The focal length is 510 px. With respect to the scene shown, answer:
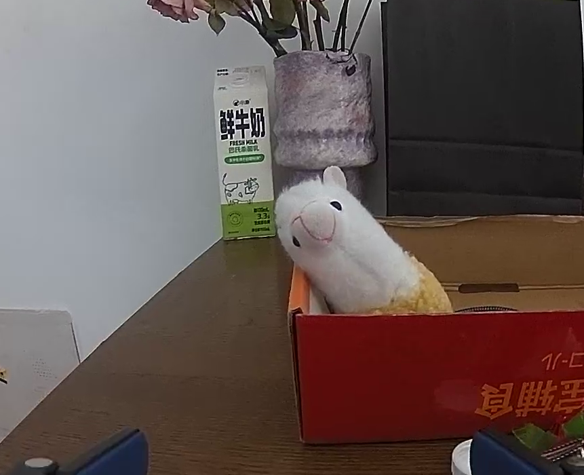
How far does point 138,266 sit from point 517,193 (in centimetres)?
60.7

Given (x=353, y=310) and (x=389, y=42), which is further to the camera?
(x=389, y=42)

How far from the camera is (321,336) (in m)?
0.22

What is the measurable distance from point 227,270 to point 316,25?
311mm

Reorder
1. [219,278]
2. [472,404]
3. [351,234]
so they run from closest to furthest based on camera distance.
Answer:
[472,404]
[351,234]
[219,278]

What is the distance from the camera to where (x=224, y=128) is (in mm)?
656

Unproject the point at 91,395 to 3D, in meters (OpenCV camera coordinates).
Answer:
(-0.130, 0.098, 0.297)

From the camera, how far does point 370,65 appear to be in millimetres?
640

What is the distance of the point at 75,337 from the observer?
900 mm

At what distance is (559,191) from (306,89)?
341 mm

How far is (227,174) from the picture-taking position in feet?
2.19

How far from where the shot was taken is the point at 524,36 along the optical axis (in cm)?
55.5

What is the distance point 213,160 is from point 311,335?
0.59 meters

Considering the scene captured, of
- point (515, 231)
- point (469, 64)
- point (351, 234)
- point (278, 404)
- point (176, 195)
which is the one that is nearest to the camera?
point (351, 234)

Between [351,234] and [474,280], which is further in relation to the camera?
[474,280]

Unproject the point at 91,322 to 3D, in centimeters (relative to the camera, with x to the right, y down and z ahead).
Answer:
(-37.4, 15.0, 88.4)

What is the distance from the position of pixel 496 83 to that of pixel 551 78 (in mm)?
73

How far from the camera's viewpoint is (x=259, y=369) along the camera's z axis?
1.060ft

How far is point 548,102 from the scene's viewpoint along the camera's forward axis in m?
0.56

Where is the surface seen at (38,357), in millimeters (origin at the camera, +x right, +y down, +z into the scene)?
(-522, 229, 925)

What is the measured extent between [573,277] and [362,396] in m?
0.32

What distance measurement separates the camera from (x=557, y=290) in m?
0.43
